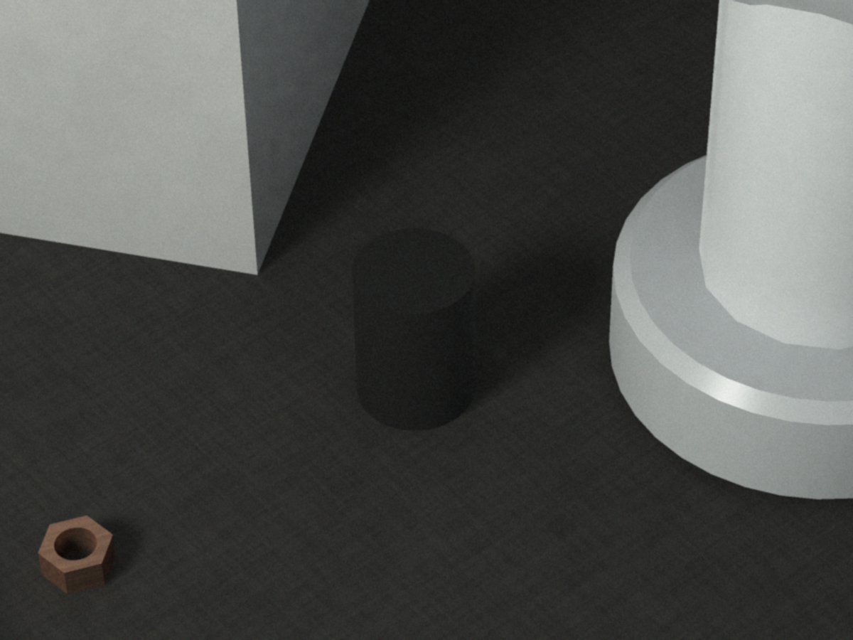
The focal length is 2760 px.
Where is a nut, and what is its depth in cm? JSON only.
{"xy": [73, 540], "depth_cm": 67.6}
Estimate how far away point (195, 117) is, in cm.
71.1
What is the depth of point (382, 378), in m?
0.696
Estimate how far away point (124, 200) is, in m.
0.739
